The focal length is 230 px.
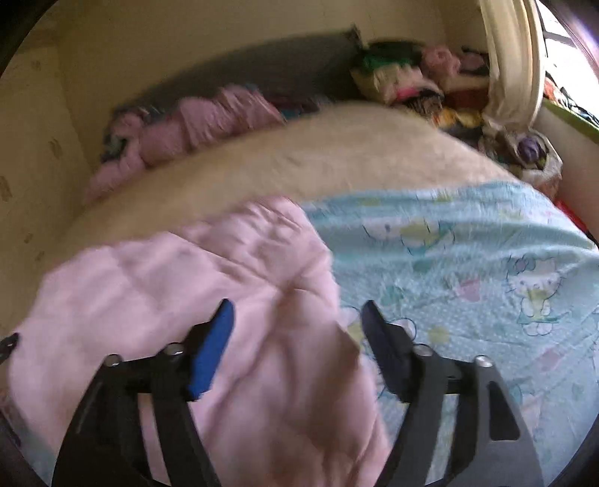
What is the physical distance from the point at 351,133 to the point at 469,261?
59.8 cm

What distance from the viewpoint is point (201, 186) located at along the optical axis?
54.2cm

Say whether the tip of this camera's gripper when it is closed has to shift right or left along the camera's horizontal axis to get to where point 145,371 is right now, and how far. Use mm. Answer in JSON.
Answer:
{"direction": "left", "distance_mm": 54}

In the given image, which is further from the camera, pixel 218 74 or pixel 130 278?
pixel 218 74

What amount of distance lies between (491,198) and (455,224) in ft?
0.419

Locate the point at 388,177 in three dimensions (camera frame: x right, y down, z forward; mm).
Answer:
(167, -127, 390)

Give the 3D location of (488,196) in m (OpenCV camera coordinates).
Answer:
(0.312, -0.081, 0.273)

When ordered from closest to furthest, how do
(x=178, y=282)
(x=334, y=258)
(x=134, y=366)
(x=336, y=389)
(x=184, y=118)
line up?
(x=134, y=366), (x=336, y=389), (x=178, y=282), (x=334, y=258), (x=184, y=118)

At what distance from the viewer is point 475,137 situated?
950 mm

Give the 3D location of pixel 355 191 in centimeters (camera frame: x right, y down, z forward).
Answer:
(9.0, -8.6, 34.8)

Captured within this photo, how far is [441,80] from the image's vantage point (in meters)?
0.873

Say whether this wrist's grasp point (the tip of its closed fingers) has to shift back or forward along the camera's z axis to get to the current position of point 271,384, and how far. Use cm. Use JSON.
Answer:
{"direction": "back", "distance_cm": 4.1}

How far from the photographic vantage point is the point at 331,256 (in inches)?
10.19

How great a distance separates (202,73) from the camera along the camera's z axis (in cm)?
126.7

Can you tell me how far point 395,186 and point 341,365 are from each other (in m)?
0.337

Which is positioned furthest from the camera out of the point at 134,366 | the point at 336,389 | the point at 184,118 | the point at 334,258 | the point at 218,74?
the point at 218,74

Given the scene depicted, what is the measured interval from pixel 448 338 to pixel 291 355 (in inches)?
5.59

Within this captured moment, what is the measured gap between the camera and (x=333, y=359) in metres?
0.095

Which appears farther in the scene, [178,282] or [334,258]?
[334,258]

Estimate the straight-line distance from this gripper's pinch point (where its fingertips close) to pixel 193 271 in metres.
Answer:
0.084

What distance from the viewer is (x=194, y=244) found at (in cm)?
18.4

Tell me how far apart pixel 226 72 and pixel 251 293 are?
71.09 inches

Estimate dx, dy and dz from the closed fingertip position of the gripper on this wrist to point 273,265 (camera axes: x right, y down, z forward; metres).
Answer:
(-0.019, -0.022, 0.033)

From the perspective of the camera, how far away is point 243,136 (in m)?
0.974

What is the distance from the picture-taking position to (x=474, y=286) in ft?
0.581

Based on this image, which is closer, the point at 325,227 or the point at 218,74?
the point at 325,227

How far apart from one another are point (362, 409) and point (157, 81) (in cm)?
228.5
